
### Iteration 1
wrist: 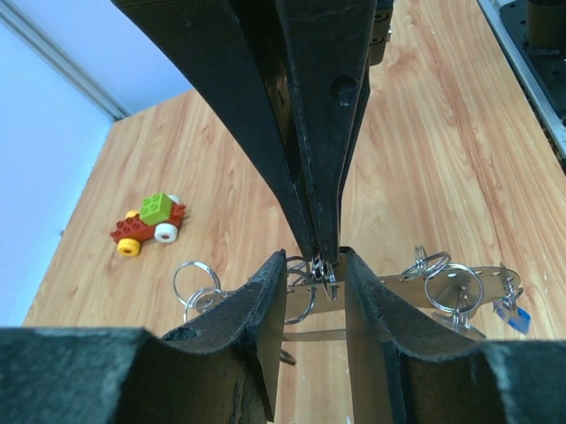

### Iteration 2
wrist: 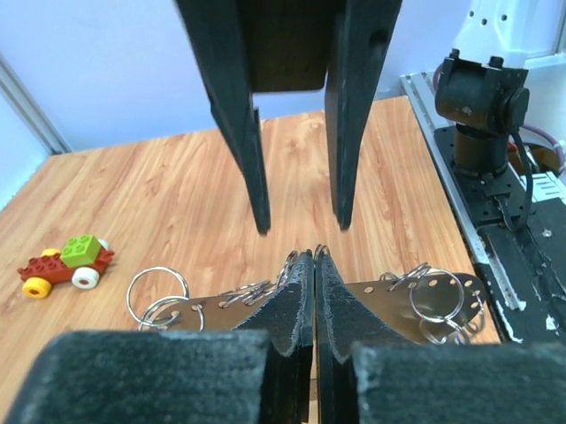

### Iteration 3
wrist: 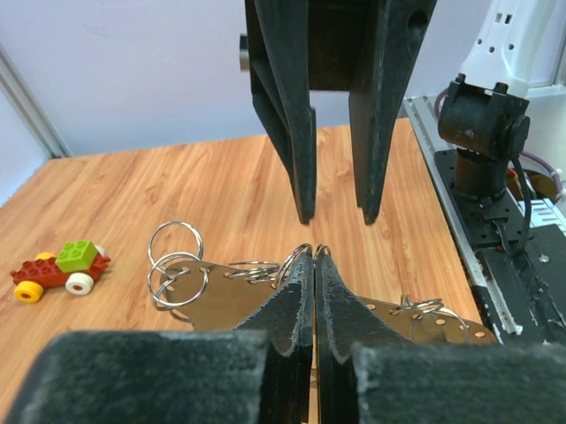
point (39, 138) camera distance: 32.4 inches
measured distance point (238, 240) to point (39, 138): 22.4 inches
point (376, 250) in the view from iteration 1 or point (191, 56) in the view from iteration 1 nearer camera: point (191, 56) in the view from iteration 1
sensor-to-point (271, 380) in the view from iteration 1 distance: 3.8 inches
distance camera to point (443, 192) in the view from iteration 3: 19.5 inches
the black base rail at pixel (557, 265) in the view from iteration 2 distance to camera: 13.6 inches
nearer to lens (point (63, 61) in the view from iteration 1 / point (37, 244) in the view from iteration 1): point (37, 244) in the view from iteration 1
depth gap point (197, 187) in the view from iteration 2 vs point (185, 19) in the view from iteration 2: 18.6 inches
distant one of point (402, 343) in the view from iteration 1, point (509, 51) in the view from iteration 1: point (509, 51) in the view from iteration 1
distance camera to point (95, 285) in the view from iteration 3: 19.5 inches
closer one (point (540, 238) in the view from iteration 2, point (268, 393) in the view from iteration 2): point (268, 393) in the view from iteration 2
